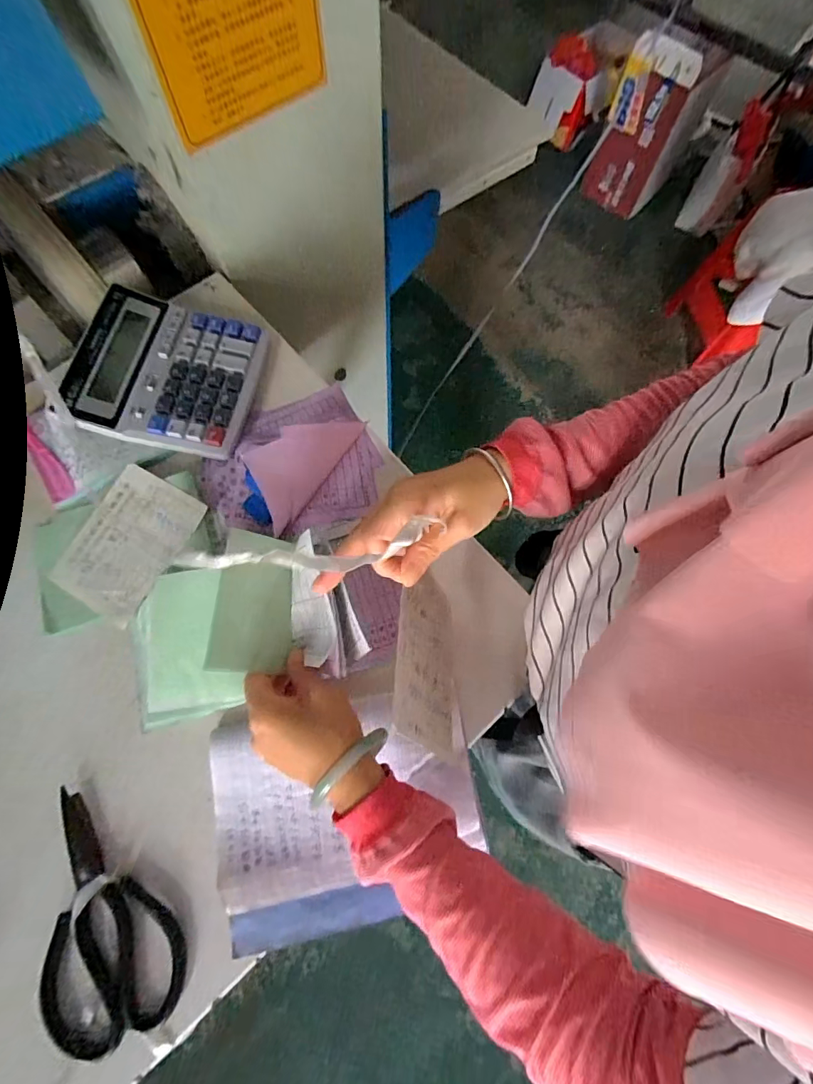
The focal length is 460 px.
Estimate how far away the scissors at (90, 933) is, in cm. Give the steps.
Opposite edges: (85, 801), (59, 1051)
Real size across the view ≈ 18.7 cm
Apparent size = √((85 − 59)² + (1051 − 801)²) = 251 px
Depth = focal length × real size / apparent size = 460 × 18.7 / 251 = 34.3 cm
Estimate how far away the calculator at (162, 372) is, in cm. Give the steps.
Opposite edges: (74, 351), (253, 402)
Real size across the view ≈ 18.4 cm
Apparent size = √((253 − 74)² + (402 − 351)²) = 186 px
Depth = focal length × real size / apparent size = 460 × 18.4 / 186 = 45.5 cm
